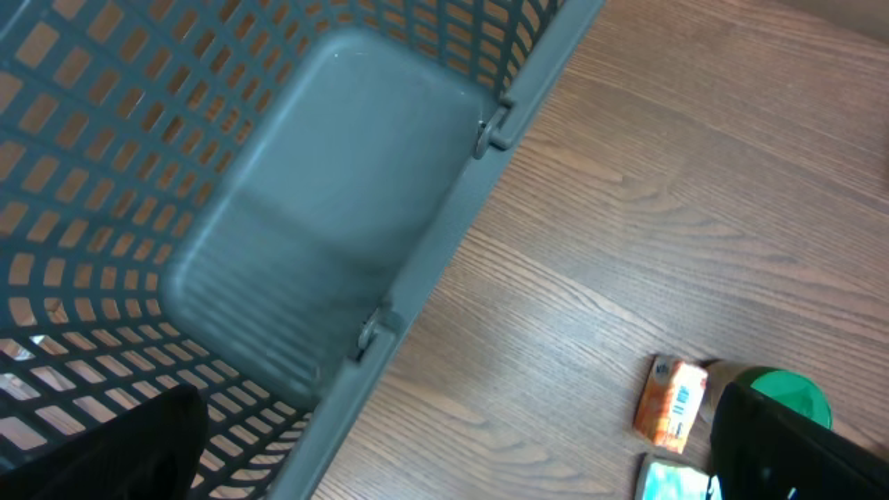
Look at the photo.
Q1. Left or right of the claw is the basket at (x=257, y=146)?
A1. left

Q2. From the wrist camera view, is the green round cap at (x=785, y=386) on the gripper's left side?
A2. nope

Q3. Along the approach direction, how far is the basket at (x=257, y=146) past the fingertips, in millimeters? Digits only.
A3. 393

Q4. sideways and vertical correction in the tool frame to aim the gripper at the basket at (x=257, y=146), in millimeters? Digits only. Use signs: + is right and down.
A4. (-195, 35)

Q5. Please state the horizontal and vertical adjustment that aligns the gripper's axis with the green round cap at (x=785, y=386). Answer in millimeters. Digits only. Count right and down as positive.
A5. (265, 176)

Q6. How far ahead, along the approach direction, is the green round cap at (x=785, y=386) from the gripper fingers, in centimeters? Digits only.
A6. 19.7

